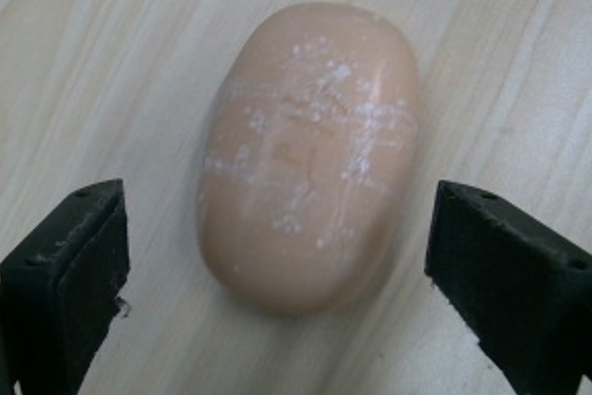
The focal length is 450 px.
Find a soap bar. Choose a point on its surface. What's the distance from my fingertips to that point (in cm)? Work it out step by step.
Where the fingertips would meet: pixel (277, 209), depth ~ 11.4 cm
Soap bar: pixel (310, 140), depth ~ 11.9 cm
Ahead = object depth - fingertip depth = 11.9 - 11.4 = 0.5 cm
Right of the fingertips ~ 0.9 cm
Down from the fingertips ~ -1.8 cm
Straight-line distance = sqrt(ahead**2 + right**2 + down**2) = sqrt(0.5**2 + 0.9**2 + (-1.8)**2) = 2.1 cm
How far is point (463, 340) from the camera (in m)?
0.131
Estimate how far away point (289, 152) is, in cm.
12.0
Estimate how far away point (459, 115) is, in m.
0.140
